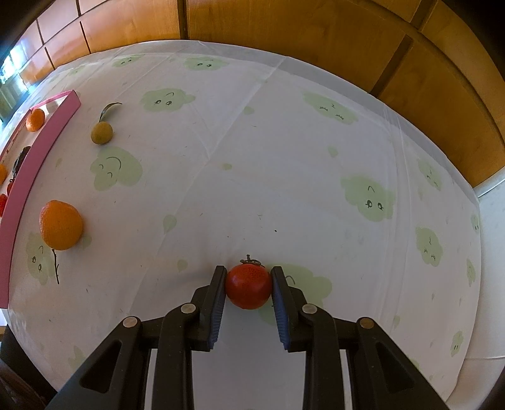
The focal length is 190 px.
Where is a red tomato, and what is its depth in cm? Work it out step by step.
Location: (248, 286)
Endpoints: (232, 267), (265, 303)
Apparent span = √((265 − 232)² + (303 − 267)²) = 49 px
Physical span ≈ 2.9 cm
Depth = focal length × physical span ÷ apparent span = 190 × 2.9 ÷ 49 = 11.2 cm
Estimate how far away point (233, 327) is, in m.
0.113
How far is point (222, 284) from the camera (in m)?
0.100
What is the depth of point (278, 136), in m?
0.166
